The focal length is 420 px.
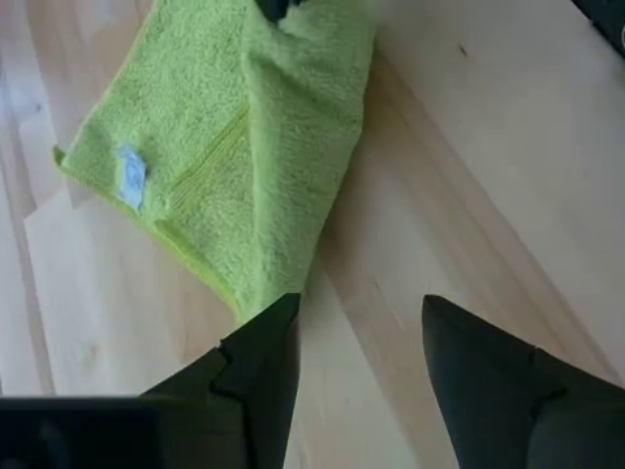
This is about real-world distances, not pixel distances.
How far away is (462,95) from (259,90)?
0.079 meters

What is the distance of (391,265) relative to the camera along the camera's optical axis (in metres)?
0.163

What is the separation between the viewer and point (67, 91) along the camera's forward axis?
0.272 metres

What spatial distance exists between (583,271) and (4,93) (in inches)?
14.43

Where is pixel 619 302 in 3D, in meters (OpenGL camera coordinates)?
(0.099, -0.022, -0.132)

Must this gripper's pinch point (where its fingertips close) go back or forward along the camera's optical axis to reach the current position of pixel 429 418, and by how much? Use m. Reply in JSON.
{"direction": "forward", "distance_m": 0.039}

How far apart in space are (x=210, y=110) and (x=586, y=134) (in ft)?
0.529

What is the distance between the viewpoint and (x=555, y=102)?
15.0 cm

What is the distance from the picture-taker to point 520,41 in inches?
6.26

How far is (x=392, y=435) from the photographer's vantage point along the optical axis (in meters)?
0.152

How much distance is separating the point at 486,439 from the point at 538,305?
0.275ft

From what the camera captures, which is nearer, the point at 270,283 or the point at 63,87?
the point at 270,283

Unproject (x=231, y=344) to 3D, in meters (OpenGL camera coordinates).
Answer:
(-0.015, -0.020, -0.076)

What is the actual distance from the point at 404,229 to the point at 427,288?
0.96 inches

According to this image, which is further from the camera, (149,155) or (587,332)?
(149,155)

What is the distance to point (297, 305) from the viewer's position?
99 mm

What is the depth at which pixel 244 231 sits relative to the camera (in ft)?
0.605

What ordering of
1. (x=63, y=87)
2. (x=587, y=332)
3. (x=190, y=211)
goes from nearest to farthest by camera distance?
1. (x=587, y=332)
2. (x=190, y=211)
3. (x=63, y=87)

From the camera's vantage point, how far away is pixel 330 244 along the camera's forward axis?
0.175 meters

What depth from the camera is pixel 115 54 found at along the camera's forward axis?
260 mm

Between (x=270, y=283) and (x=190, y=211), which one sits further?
(x=190, y=211)

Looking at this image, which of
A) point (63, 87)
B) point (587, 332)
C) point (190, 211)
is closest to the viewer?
point (587, 332)

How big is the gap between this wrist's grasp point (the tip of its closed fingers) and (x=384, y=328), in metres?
0.055

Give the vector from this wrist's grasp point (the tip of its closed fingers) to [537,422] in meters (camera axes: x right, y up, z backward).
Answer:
(0.018, -0.006, 0.052)

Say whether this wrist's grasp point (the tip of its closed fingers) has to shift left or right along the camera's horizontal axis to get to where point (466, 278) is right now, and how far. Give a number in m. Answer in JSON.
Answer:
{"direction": "right", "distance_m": 0.043}

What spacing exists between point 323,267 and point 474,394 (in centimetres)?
10.3

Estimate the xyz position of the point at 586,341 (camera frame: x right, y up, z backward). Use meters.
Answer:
(0.089, -0.035, -0.133)
